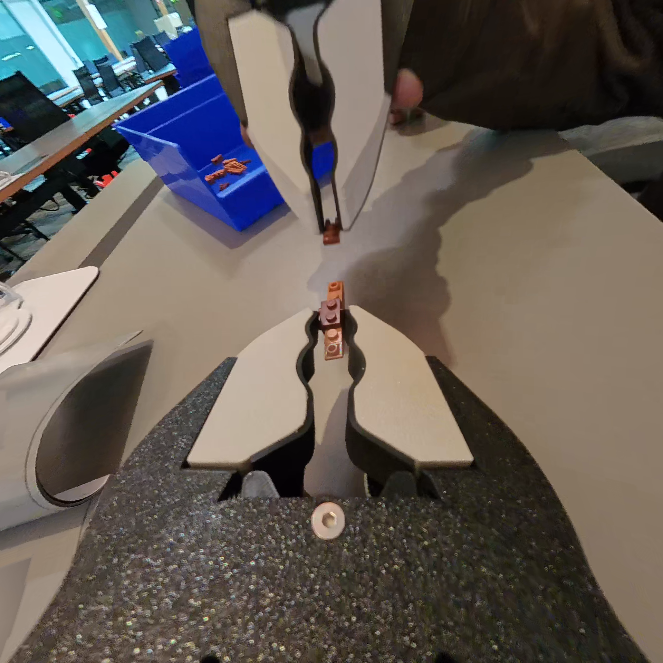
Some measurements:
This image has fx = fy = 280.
Q: From the camera's point of view, is the small lego assembly at pixel [334, 323] or the grey table at pixel [520, 287] farther away?
A: The grey table
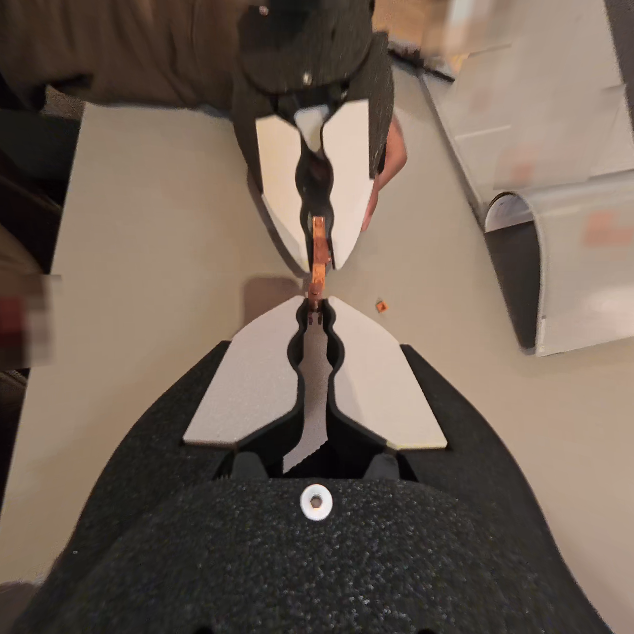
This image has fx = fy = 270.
Q: From the camera's point of view, is the surface at [370, 558] or the surface at [390, 241] farther away?
A: The surface at [390, 241]
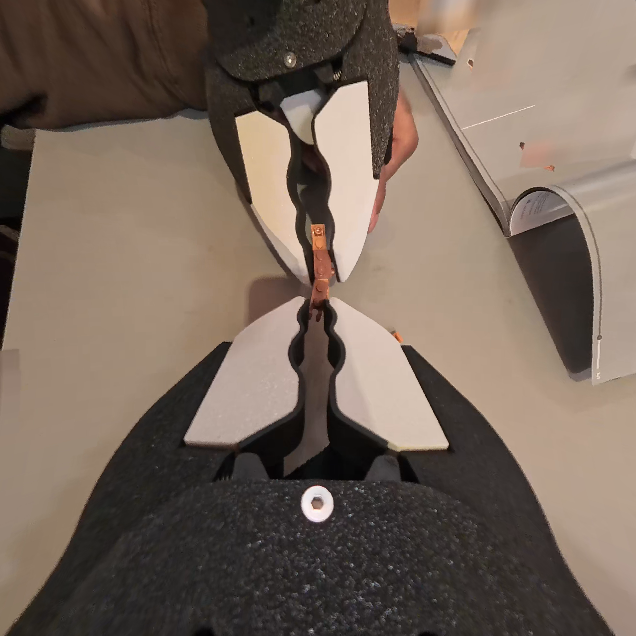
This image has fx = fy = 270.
Q: From the camera's point of view, is the surface at [138, 233] or the surface at [543, 574] farther away?
A: The surface at [138, 233]
